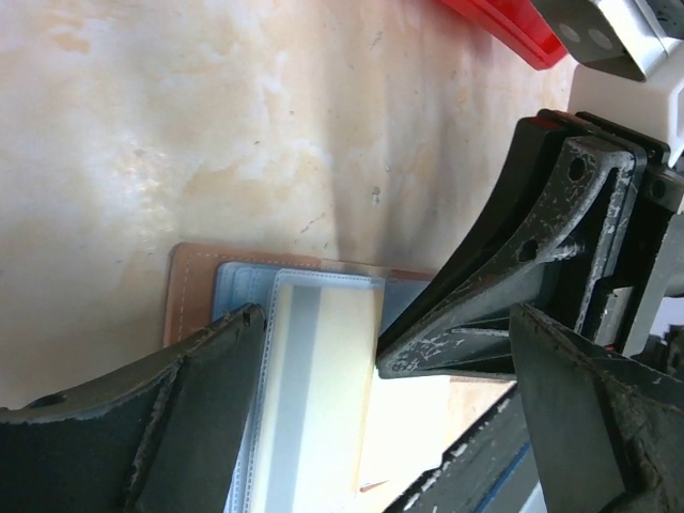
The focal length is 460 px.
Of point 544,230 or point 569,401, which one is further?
point 544,230

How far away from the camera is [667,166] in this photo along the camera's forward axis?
14.7 centimetres

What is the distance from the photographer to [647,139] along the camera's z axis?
0.491 ft

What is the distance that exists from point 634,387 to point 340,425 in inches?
4.89

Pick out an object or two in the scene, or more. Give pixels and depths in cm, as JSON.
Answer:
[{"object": "credit cards", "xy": [322, 354], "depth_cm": 17.7}]

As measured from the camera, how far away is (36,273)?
0.117 metres

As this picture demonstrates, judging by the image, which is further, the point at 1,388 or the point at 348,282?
the point at 348,282

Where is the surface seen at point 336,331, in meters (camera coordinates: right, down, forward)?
(-0.002, 0.029, 0.181)

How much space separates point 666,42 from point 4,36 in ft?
0.595

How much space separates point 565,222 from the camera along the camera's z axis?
0.494ft

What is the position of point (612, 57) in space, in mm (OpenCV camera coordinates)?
(92, -68, 148)

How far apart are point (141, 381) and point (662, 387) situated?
0.096 m

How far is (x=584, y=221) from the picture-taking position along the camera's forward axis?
0.518 feet

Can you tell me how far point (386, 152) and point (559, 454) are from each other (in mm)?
141

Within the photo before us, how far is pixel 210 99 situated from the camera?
5.61 inches

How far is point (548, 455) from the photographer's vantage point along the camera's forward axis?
0.362ft

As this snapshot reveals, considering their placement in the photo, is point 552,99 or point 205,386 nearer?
point 205,386

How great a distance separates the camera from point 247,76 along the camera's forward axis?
151mm
